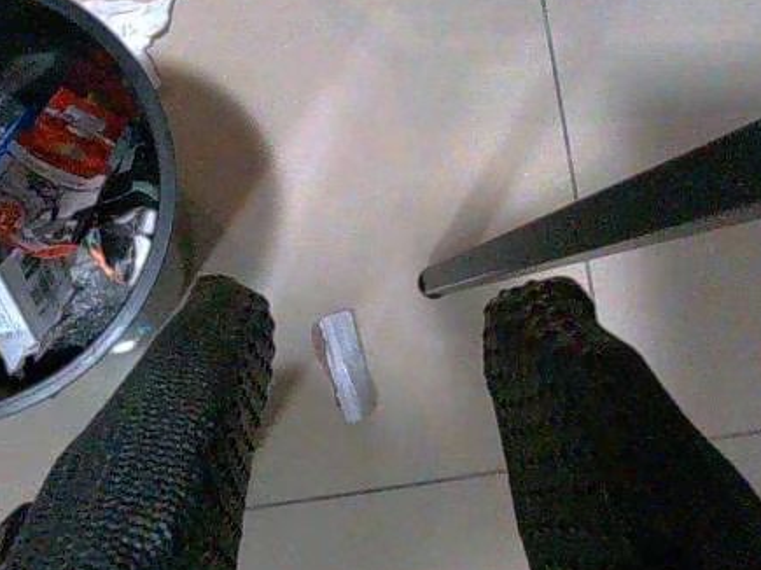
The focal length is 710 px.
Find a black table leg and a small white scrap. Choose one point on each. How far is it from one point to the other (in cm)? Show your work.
Black table leg: pixel (662, 205), depth ≈ 22.1 cm
Small white scrap: pixel (343, 362), depth ≈ 58.7 cm
Difference across the image ≈ 14.1 cm
Depth difference = 58.7 - 22.1 = 36.6 cm
Distance = sqrt(difference across the image^2 + depth difference^2) = sqrt(14.1^2 + 36.6^2) = 39.2 cm
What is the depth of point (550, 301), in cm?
11.5
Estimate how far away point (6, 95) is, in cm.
46.4
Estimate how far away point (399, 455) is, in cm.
60.2
